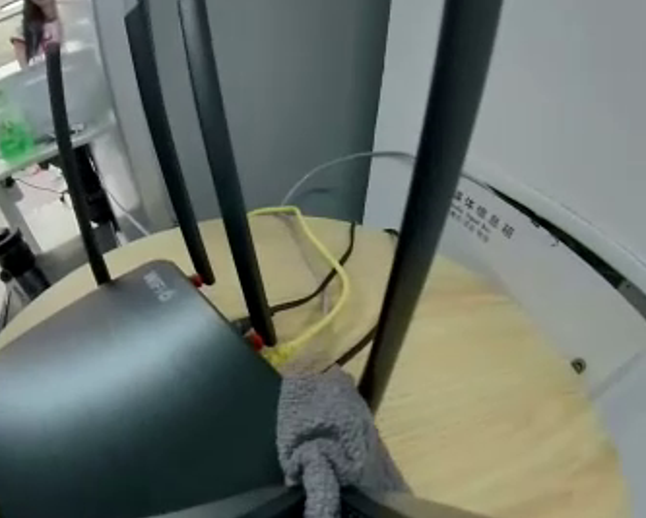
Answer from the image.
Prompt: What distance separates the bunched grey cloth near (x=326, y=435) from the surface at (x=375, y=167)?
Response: 42.0 cm.

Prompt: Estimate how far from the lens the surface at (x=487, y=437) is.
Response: 16.0 cm.

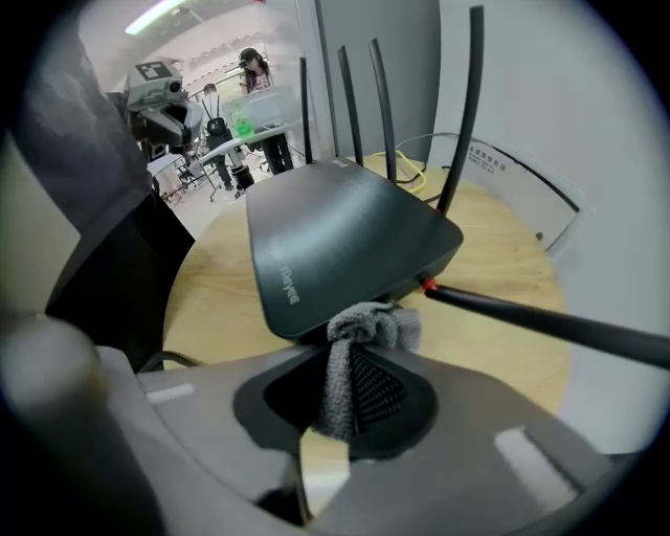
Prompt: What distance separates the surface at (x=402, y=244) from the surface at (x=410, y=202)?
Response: 6.3 cm.

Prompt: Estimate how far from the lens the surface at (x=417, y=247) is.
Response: 11.3 cm.

